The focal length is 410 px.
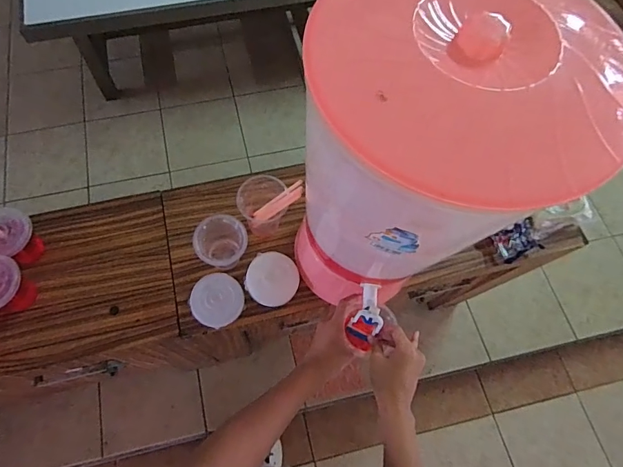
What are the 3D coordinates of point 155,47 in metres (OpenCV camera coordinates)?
(-0.610, -0.720, 1.501)

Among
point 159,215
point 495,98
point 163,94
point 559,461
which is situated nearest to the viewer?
point 495,98

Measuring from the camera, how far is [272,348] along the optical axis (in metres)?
1.262

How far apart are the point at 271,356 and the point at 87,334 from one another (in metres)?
0.673

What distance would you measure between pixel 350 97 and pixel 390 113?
32 millimetres

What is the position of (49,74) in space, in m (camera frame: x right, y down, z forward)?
(-1.050, -0.634, 1.509)

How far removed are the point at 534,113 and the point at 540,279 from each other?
1.250m

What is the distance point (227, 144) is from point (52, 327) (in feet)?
3.154

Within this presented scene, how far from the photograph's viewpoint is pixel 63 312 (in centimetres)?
68.1

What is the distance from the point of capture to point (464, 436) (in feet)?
4.319

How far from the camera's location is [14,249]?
62.3cm

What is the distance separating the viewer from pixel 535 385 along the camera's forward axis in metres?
1.393

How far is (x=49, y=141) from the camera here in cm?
140.4

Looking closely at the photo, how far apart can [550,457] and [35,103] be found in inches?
84.16

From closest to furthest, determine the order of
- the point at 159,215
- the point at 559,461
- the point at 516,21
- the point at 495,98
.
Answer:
1. the point at 495,98
2. the point at 516,21
3. the point at 159,215
4. the point at 559,461

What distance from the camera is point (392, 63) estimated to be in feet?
1.010

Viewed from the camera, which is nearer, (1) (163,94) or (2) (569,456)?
(2) (569,456)

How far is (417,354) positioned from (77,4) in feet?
5.080

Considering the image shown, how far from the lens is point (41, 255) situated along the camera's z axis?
2.314ft

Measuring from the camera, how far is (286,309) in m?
0.727

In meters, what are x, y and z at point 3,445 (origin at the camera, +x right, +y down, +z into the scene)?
(-0.848, 0.581, 1.046)

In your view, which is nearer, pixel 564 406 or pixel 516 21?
pixel 516 21

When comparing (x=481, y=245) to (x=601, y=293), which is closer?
(x=481, y=245)
